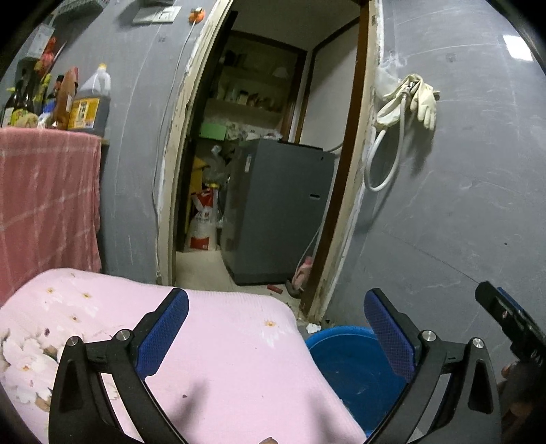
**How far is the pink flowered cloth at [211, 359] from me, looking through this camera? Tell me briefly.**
187 millimeters or so.

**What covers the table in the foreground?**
A pale pink patterned cloth

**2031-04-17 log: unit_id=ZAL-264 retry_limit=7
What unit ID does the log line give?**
ZAL-264

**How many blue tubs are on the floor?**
One

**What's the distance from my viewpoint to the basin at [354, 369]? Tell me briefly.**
About 404 millimeters.

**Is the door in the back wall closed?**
No, the doorway is open.

